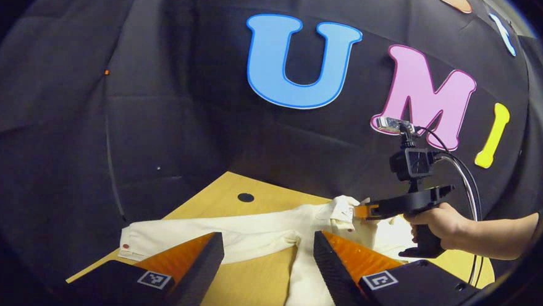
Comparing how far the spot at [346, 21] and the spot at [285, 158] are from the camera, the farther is the spot at [285, 158].
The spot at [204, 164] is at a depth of 764 millimeters.
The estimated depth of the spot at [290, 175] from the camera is 698 millimeters.
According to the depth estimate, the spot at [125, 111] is 543 millimeters from the camera.
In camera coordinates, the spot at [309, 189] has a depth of 701 millimeters.
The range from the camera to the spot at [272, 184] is 737 millimeters.
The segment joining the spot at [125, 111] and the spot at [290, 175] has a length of 652 millimeters.
